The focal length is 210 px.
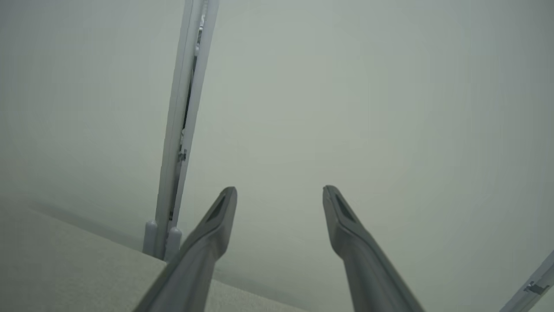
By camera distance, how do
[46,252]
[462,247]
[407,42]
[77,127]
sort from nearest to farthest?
[46,252]
[407,42]
[462,247]
[77,127]

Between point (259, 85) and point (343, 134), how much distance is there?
231 millimetres

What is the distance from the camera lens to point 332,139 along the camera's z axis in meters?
0.502

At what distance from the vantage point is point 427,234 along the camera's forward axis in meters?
0.505

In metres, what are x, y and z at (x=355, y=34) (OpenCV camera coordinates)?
(0.158, -0.282, 0.423)

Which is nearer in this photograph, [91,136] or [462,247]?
[462,247]

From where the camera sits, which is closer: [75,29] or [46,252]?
[46,252]

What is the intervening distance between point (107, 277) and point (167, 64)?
48.0 centimetres

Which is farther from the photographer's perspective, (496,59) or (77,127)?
(77,127)

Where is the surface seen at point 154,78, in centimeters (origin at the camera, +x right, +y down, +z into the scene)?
(-31.4, -24.5, 53.9)

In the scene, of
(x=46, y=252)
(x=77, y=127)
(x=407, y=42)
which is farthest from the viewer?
(x=77, y=127)

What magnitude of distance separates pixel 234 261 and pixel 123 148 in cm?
46.0

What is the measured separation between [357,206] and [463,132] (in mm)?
269

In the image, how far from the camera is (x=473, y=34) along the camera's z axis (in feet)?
1.230

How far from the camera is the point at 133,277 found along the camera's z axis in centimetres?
34.7

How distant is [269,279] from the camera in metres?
0.632

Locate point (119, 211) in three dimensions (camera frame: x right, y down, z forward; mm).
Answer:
(-495, 119, 661)

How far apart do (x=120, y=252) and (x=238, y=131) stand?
13.92 inches

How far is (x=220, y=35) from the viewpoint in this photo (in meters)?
0.488

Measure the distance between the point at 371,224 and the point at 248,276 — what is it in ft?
1.278

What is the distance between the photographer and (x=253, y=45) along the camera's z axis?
479mm

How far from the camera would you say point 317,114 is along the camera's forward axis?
49.5 cm

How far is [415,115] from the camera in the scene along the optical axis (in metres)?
0.447
